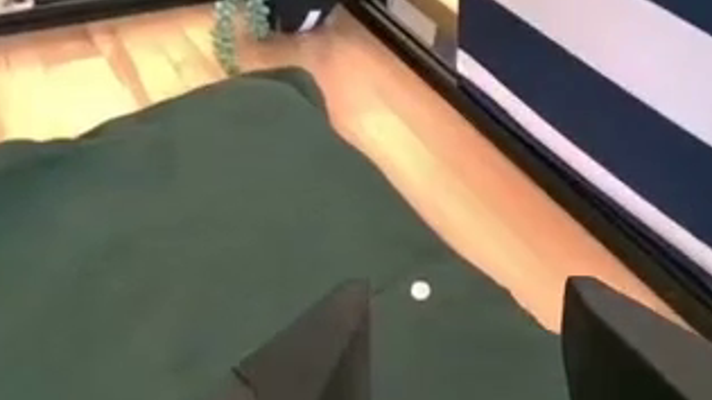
Q1. I'd like to know the distance between the spot at pixel [405, 75] and the spot at pixel [394, 229]. Answer in m.
A1. 0.230m

Q2. depth check: the spot at pixel [437, 105] vs the spot at pixel [344, 233], which is farther
A2. the spot at pixel [437, 105]

Q3. Ranking the spot at pixel [405, 75] and the spot at pixel [111, 157] by distance from the camera, which comes out farther?
A3. the spot at pixel [405, 75]

Q4. Tell me how far it is between the spot at pixel [111, 157] and the spot at pixel [437, 105]. Answer in m.
A4. 0.274m

Q5. How far into the scene is the spot at pixel [394, 229], counting from the camera? Answer in m.
A5. 0.479m

Q6. How far is the spot at pixel [57, 233] from where the picture was taken? Answer in m.
A6. 0.461m

Q7. Range to the spot at pixel [21, 145]? Answer in m.
A7. 0.503m

